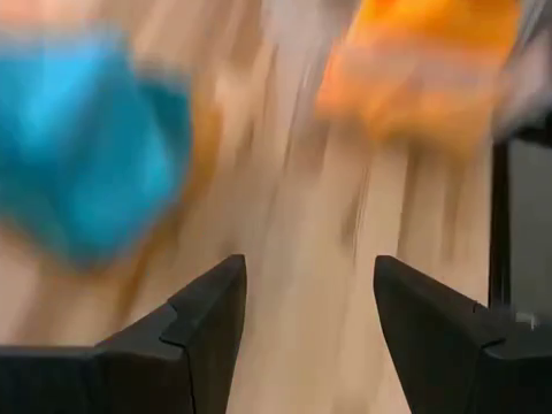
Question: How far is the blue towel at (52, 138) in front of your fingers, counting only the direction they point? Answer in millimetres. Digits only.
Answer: 145

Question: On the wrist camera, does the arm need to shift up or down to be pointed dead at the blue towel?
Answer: up

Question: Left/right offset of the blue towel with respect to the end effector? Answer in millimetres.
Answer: 159 left

